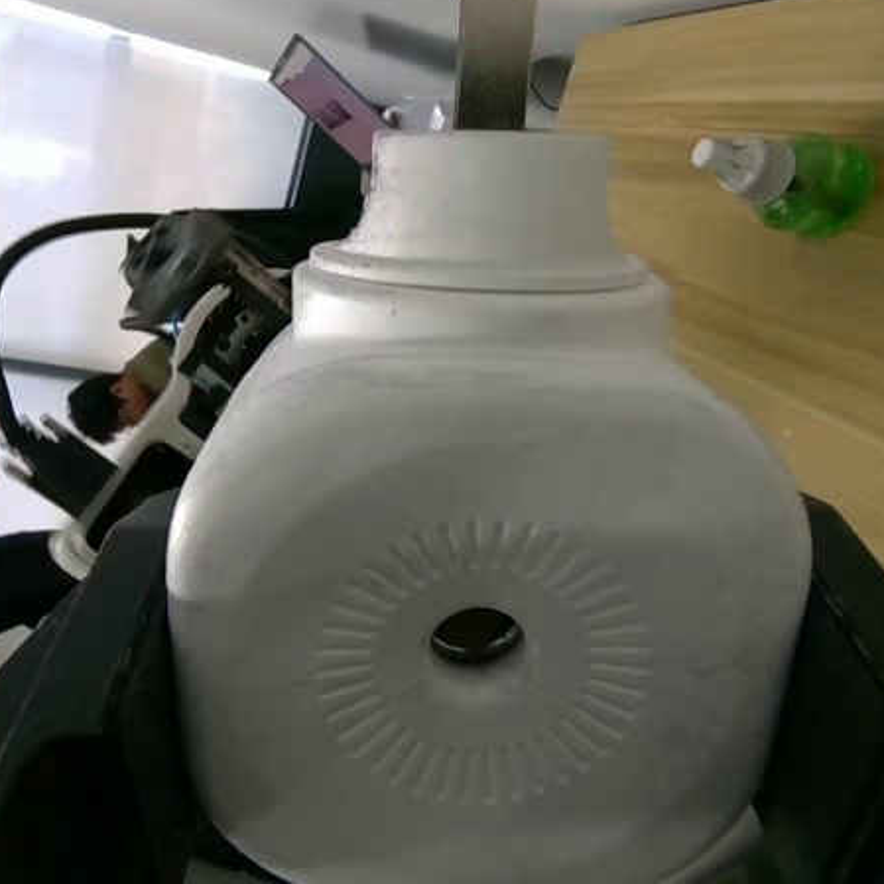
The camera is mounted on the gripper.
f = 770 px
**how long the white cap seen at x=755, y=170 is?**
0.046 m

**For my lab report, what is the width of the white cap seen at x=755, y=170?**
0.025 m

**Check whether the width of the green liquid bottle is under 0.063 m. Return a boolean.**
True

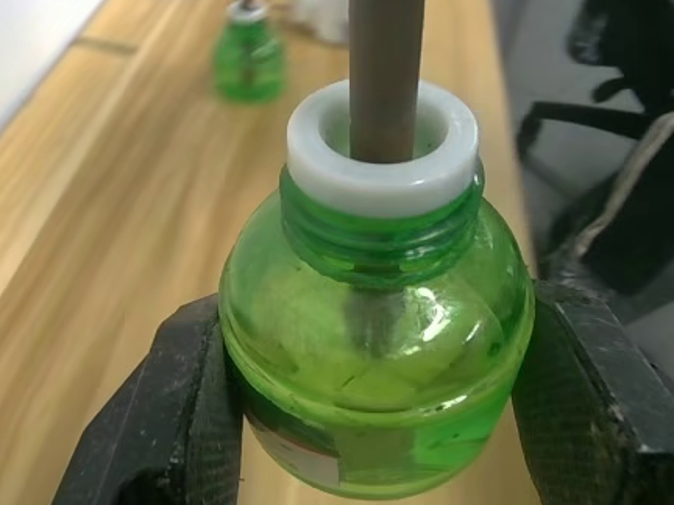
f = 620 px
**For my lab report, what is the width of the bottle seen at x=378, y=287?**
0.039 m

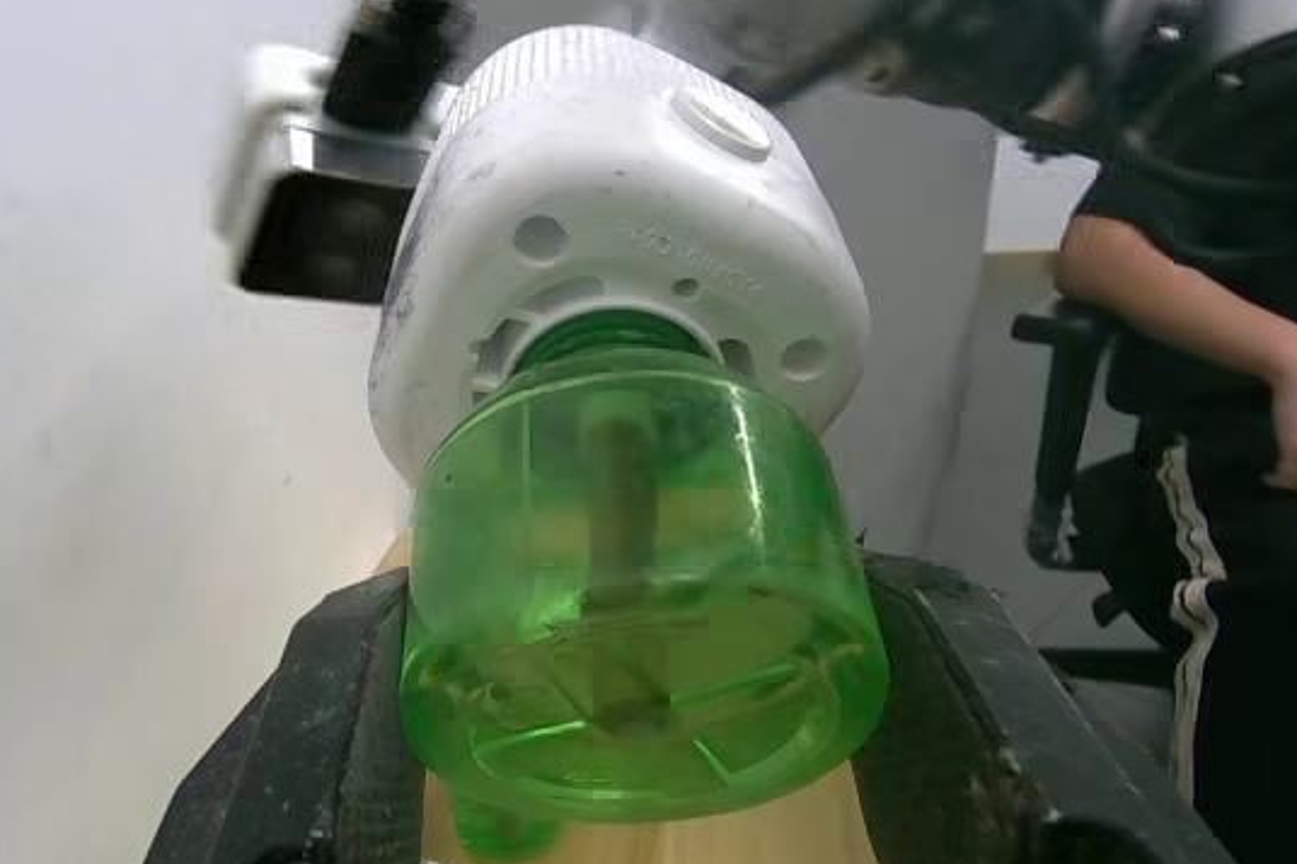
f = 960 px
**For my lab report, what is the width of the green bottle?**
0.039 m

